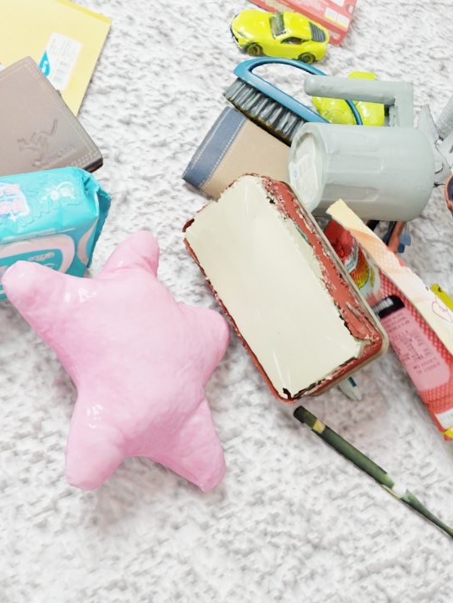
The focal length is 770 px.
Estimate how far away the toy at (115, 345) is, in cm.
54.4
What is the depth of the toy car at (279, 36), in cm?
78.6
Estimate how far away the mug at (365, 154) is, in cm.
66.5
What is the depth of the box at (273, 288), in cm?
59.3
